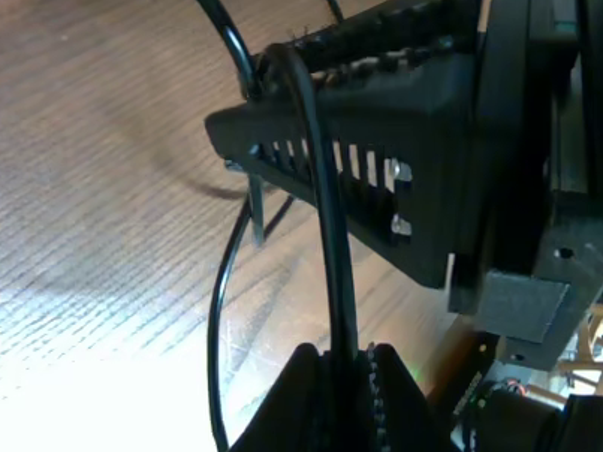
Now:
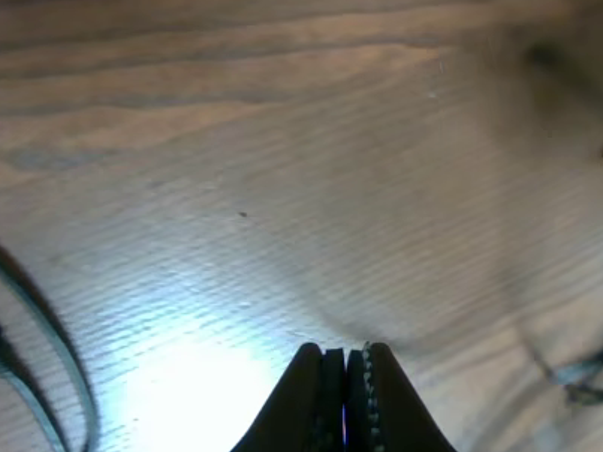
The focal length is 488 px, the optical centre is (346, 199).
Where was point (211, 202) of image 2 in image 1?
out of view
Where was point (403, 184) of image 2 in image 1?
[56, 146]
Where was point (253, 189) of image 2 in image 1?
out of view
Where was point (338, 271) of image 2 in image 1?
out of view
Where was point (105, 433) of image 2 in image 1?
out of view
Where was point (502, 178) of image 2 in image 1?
[186, 116]
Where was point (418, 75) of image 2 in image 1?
[35, 15]
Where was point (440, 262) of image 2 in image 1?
[136, 220]
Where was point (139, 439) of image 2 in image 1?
out of view
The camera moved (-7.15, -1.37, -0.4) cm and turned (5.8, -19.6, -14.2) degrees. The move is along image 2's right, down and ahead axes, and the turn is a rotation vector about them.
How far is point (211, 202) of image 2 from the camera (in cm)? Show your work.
Same point in image 1: out of view, so can't triangulate
Estimated depth ≈ 21.2 cm
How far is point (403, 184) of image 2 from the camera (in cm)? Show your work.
Same point in image 1: (56, 146)
Lens distortion: small
Without the rotation = (56, 146) rotated by (-5.8, 19.6, 14.2) degrees = (263, 158)
Parallax in x = 263 - 403 = -140 px
Pixels from centre = 263 - 346 = -83 px
Depth = (focal length × move right - pixels from centre × move ahead) / parallax = (488 × (-7.15) - (-83) × (-0.4)) / (-140) = (-3489.2 - 33.2) / (-140) = -3522.4 / (-140) = 25.2 cm
